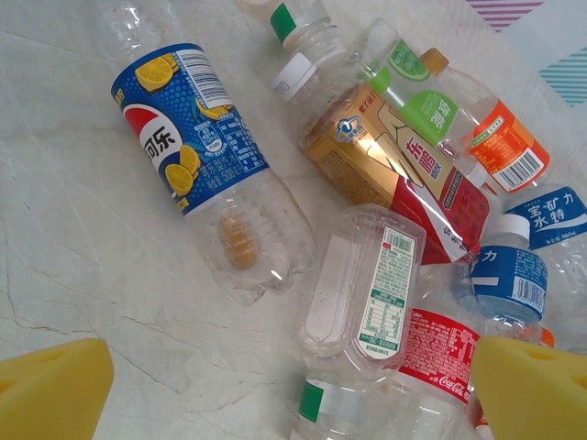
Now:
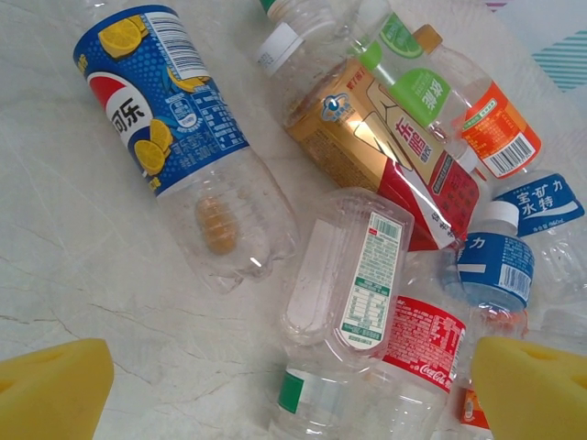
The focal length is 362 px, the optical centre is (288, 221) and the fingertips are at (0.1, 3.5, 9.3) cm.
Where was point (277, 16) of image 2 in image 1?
[292, 46]
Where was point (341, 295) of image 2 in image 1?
[358, 307]
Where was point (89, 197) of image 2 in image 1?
[122, 217]
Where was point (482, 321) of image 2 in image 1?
[498, 333]
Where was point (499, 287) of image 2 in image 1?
[513, 299]
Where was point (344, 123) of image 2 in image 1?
[357, 144]
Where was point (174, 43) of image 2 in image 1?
[202, 76]
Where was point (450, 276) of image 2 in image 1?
[464, 289]
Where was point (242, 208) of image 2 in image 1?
[264, 225]
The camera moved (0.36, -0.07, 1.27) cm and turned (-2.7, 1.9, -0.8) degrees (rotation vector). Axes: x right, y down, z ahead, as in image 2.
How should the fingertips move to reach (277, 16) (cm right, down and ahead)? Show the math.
In image 1: (292, 46)
Lens distortion: small
Without the rotation = (292, 46) rotated by (2.7, -1.9, 0.8) degrees = (283, 24)
Shift in y = 24 - 16 = 8 px, too small to triangulate
Estimated depth: about 23.8 cm
Right of the camera: about -0.7 cm
Down from the camera: about -13.7 cm
From the fingertips = (right, down, depth) - fingertips = (-0.7, -13.7, 23.8) - (0.1, 3.5, 9.3) = (-0.8, -17.2, 14.5) cm
Between the fingers? no
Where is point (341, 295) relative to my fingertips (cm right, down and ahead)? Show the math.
In image 1: (358, 307)
Lens distortion: small
Without the rotation = (358, 307) rotated by (2.7, -1.9, 0.8) degrees = (344, 290)
Shift in y = 290 - 295 = -5 px, too small to triangulate
Estimated depth: about 19.8 cm
Right of the camera = (x - centre x) * depth / focal length = (341 - 288) * 19.8 / 362 = 2.9 cm
Down from the camera = (y - centre y) * depth / focal length = (295 - 221) * 19.8 / 362 = 4.0 cm
From the fingertips = (right, down, depth) - fingertips = (2.9, 4.0, 19.8) - (0.1, 3.5, 9.3) = (2.8, 0.5, 10.5) cm
Between the fingers? no
